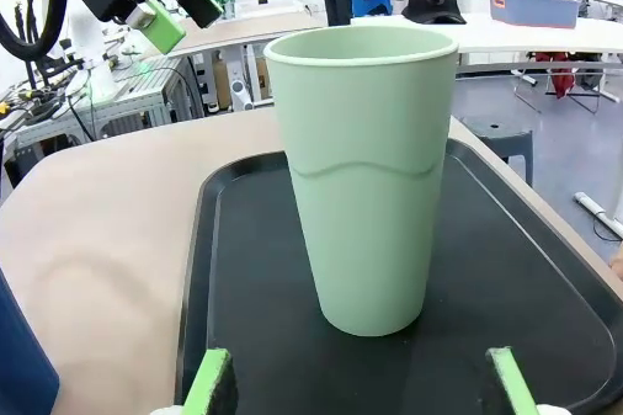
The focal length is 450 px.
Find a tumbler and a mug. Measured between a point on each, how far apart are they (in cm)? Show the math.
Tumbler: pixel (368, 176), depth ≈ 18.8 cm
Mug: pixel (4, 342), depth ≈ 17.2 cm
Gap across the image ≈ 20.9 cm
Depth gap = 18.8 - 17.2 = 1.6 cm
Total distance = √(gap across the image² + depth gap²) = √(20.9² + 1.6²) = 21.0 cm
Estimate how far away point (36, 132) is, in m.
1.222
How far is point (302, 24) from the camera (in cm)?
140.0
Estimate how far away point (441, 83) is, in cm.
17.6
